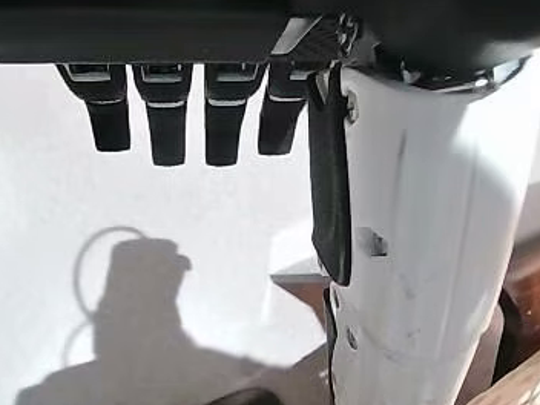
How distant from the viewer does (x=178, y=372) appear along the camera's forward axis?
0.568m

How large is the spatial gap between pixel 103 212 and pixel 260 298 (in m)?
0.219

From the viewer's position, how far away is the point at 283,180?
0.662 m

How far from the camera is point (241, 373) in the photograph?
0.588 metres

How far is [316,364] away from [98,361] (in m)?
0.257

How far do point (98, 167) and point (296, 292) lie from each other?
0.291 m

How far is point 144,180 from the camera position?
0.612 metres

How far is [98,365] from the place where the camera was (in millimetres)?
545

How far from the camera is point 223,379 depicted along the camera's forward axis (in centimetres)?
58.0

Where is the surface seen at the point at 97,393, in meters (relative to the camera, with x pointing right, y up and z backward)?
(-0.192, -0.213, -0.538)

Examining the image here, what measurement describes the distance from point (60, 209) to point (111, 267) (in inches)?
3.70

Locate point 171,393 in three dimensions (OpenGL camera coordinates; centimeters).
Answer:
(-11.3, -21.7, -56.1)

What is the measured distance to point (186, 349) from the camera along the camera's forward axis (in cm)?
57.6

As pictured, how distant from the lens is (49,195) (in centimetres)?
57.4

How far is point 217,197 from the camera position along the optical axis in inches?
24.90

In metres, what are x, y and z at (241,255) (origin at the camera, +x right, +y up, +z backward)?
(-0.037, -0.066, -0.623)

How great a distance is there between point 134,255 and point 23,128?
0.211 m

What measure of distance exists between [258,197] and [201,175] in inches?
3.09
